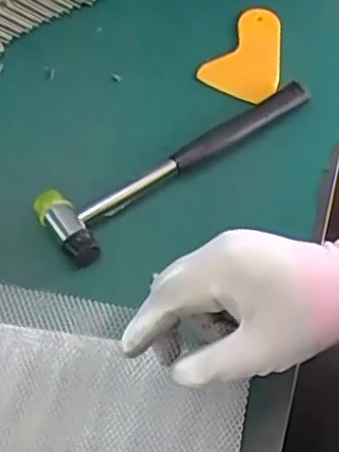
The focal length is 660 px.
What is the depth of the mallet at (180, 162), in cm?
53.4
